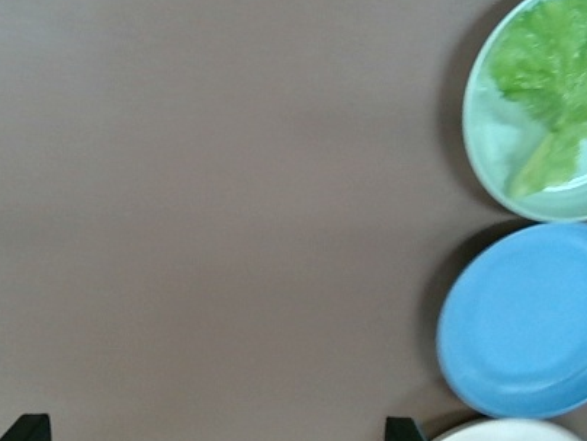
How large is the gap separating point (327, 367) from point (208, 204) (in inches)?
7.77

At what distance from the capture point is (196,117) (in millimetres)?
464

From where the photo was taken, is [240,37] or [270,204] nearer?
[240,37]

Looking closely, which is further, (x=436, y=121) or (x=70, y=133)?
(x=436, y=121)

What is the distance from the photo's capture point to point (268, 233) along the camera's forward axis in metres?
0.499

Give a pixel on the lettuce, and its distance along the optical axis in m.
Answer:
(568, 60), 0.473 m

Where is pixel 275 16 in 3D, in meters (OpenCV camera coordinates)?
(-0.015, -0.162, 0.451)

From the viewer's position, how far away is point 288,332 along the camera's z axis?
0.528 meters

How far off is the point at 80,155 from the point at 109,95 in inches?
2.19

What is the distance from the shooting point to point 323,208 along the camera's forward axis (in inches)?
19.67

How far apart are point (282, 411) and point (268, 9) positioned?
369mm

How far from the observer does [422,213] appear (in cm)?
51.3

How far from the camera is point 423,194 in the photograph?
1.667ft

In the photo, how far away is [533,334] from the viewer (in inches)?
21.77

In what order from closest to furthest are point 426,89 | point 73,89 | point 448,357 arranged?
point 73,89
point 426,89
point 448,357

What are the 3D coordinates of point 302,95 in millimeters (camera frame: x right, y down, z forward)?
(7, -103, 471)

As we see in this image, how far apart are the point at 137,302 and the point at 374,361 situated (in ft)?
0.764

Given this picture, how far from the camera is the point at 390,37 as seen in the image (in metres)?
0.467
